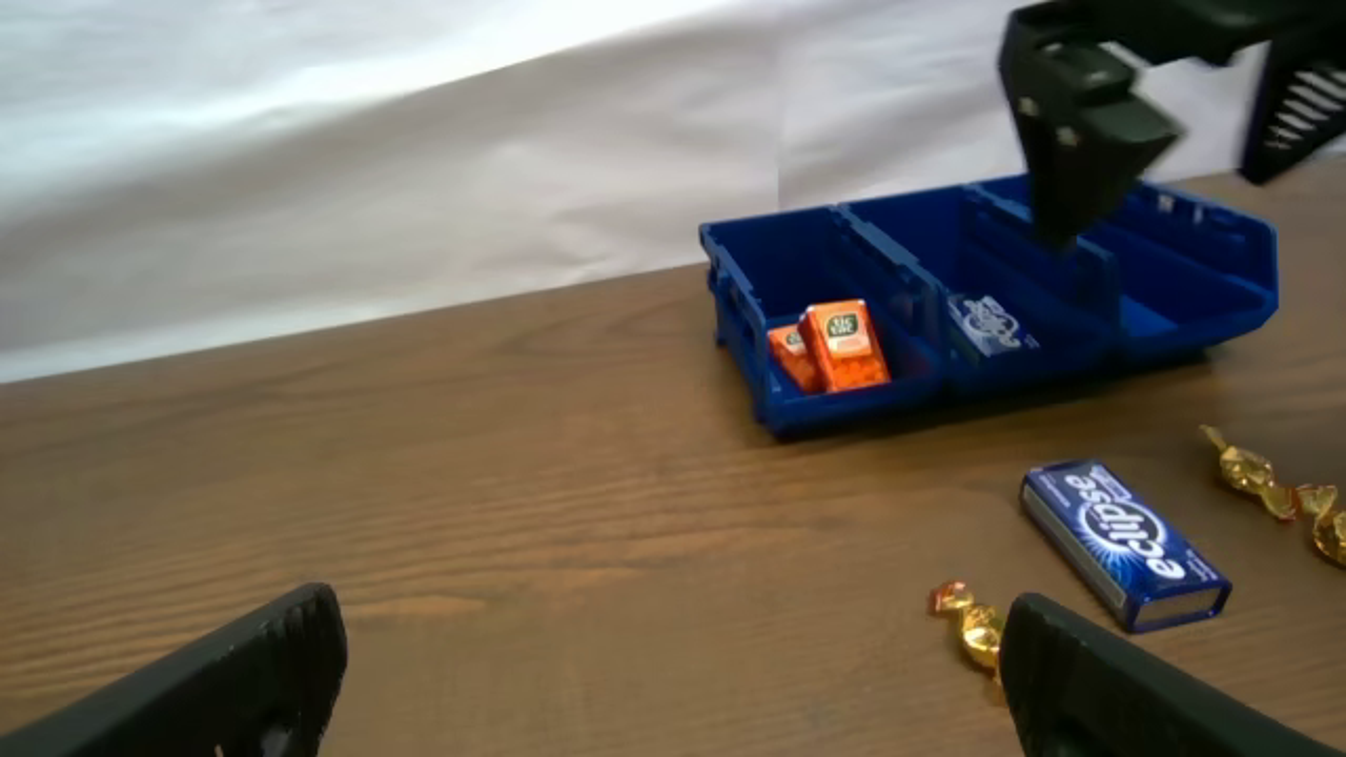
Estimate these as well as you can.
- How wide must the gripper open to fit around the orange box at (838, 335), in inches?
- ~1.5 inches
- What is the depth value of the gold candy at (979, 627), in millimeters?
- ~266 millimeters
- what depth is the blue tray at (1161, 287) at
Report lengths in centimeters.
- ~44.3 centimeters
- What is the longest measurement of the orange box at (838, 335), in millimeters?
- ~53 millimeters
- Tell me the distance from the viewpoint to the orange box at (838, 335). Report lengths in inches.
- ~15.5 inches
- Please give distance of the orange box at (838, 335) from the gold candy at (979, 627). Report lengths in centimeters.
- ~17.9 centimeters
